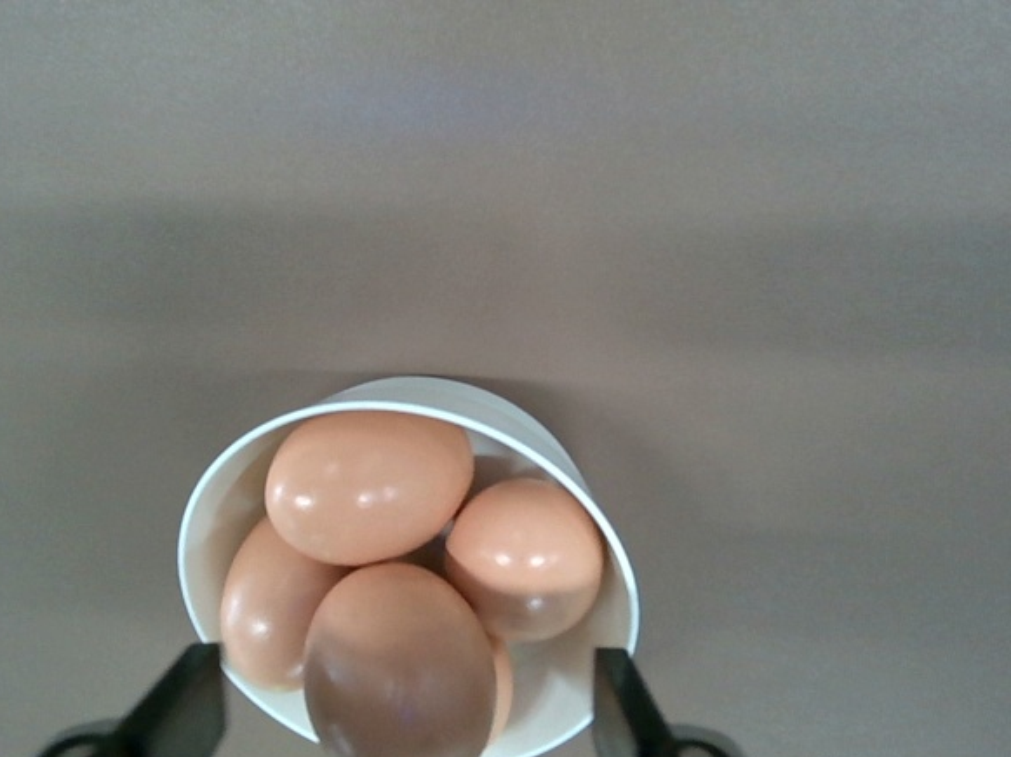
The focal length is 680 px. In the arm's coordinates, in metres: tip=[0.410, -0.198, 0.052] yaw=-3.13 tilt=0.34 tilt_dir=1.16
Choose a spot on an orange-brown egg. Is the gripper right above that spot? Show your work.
Orange-brown egg: at (397, 679)
Going straight down, the gripper lands at: (414, 665)
Offset right in the picture ≈ 0.000 m
Offset up in the picture ≈ 0.012 m, ignoring height (the point only appears below the landing spot because of the viewpoint)
Picture right, in the arm's axes = (cos(yaw), sin(yaw)) = (cos(-3.13), sin(-3.13)) = (-1.000, -0.012)
Picture up, in the arm's axes = (-sin(yaw), cos(yaw)) = (0.012, -1.000)
Move = offset right · picture right + offset up · picture up = 0.000 · (-1.000, -0.012) + 0.012 · (0.012, -1.000) = (0.000, -0.012) m
Target = tip + move = (0.410, -0.198) + (0.000, -0.012) = (0.410, -0.210) m
Length of the move = √(0.000² + (-0.012)²) = 0.012 m
Lined up (within 0.02 m)? 0.012 < 0.02, so yes
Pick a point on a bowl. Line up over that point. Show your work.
Bowl: at (552, 670)
Going straight down, the gripper lands at: (414, 665)
Offset right in the picture ≈ 0.035 m
Offset up in the picture ≈ -0.018 m
Picture right, in the arm's axes = (cos(yaw), sin(yaw)) = (cos(-3.13), sin(-3.13)) = (-1.000, -0.012)
Picture up, in the arm's axes = (-sin(yaw), cos(yaw)) = (0.012, -1.000)
Move = offset right · picture right + offset up · picture up = 0.035 · (-1.000, -0.012) + (-0.018) · (0.012, -1.000) = (-0.035, 0.018) m
Target = tip + move = (0.410, -0.198) + (-0.035, 0.018) = (0.375, -0.180) m
Length of the move = √((-0.035)² + 0.018²) = 0.039 m
Lined up before moving (within 0.02 m)? 0.039 ≥ 0.02, so no
